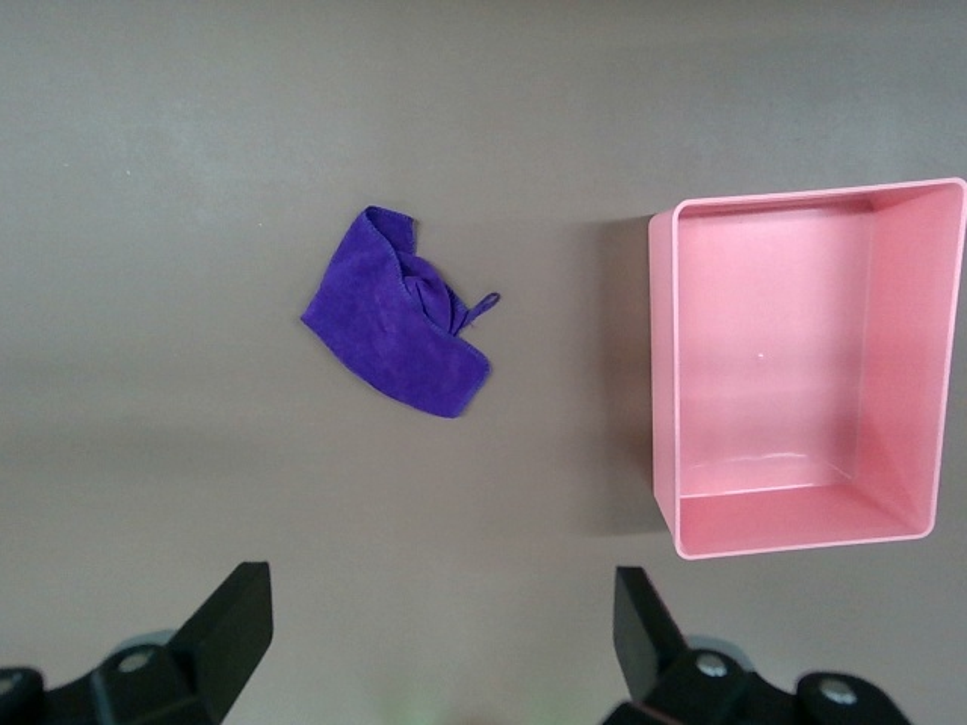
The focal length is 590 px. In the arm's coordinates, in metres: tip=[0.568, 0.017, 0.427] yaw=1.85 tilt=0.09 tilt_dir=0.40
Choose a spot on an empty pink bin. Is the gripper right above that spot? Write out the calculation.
Empty pink bin: pixel (665, 378)
Going straight down, the gripper lands at: (467, 337)
Error right in the image: about 0.185 m
Error up in the image: about -0.031 m
Image right, in the arm's axes = (cos(yaw), sin(yaw)) = (cos(1.85), sin(1.85)) = (-0.276, 0.961)
Image up, in the arm's axes = (-sin(yaw), cos(yaw)) = (-0.961, -0.276)
Move = error right * image right + error up * image up = 0.185 * (-0.276, 0.961) + (-0.031) * (-0.961, -0.276) = (-0.021, 0.186) m
Goal = tip + move = (0.568, 0.017) + (-0.021, 0.186) = (0.547, 0.203) m
Length of the move = sqrt((-0.021)^2 + 0.186^2) = 0.187 m
Lined up (within 0.02 m)? 0.187 >= 0.02, so no
